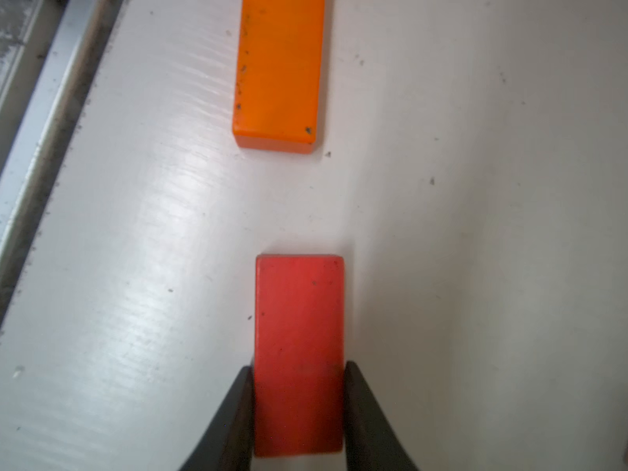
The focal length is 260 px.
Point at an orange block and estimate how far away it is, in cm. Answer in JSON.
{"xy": [280, 73], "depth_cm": 9.0}
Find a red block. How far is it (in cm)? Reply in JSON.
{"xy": [299, 325], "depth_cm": 8.5}
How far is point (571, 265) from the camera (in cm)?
11.3
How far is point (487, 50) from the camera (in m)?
0.111
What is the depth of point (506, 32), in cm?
11.3
